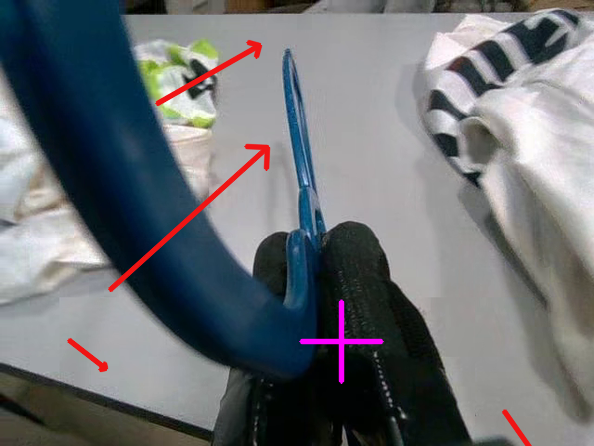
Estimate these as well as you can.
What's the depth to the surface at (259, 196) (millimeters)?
274

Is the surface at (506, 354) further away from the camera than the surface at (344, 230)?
yes

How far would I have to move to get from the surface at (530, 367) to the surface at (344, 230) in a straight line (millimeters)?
161

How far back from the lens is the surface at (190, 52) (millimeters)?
401

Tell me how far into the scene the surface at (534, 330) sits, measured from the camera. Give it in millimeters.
196

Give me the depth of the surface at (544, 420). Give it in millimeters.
166

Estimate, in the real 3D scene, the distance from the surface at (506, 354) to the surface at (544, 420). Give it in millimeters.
31

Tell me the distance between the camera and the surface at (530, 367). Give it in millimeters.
183

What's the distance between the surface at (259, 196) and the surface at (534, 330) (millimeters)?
187

